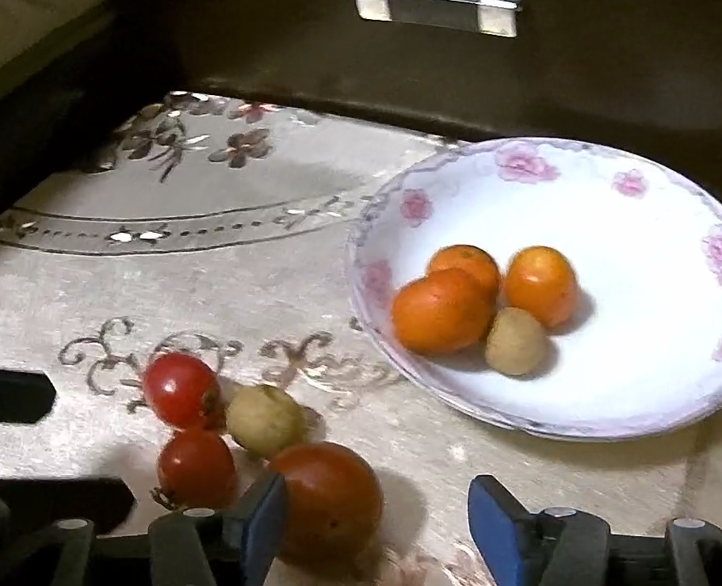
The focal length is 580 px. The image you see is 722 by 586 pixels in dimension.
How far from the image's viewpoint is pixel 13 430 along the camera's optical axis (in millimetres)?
229

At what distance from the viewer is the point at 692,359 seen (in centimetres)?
20.4

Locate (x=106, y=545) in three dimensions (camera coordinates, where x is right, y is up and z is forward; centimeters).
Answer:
(-4.1, -3.9, 8.2)

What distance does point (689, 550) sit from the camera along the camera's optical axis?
7.1 centimetres

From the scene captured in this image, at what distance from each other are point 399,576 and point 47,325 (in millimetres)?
217

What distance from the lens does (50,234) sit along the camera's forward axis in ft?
1.094

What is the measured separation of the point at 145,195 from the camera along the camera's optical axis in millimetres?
350

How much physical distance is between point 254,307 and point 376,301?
0.229 ft

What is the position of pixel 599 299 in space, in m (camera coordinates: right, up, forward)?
(0.104, -0.002, 0.242)

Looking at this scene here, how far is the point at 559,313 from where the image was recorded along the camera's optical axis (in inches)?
8.65

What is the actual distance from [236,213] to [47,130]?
0.642 ft

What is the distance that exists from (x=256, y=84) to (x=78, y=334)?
224 mm

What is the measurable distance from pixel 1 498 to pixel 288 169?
26.8cm

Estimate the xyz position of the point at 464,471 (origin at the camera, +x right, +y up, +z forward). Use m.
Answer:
(0.036, -0.063, 0.199)

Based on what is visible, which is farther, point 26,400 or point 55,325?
point 55,325

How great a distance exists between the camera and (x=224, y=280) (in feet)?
0.937

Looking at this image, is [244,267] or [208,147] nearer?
[244,267]

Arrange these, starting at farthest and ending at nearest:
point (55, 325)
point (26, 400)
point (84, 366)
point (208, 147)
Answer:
point (208, 147), point (55, 325), point (84, 366), point (26, 400)

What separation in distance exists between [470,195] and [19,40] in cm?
34.0

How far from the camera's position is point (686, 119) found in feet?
0.854

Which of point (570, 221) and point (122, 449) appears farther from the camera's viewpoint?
point (570, 221)

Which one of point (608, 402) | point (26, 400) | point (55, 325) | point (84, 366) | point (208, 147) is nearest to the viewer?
point (26, 400)

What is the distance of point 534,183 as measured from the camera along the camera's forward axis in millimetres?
291
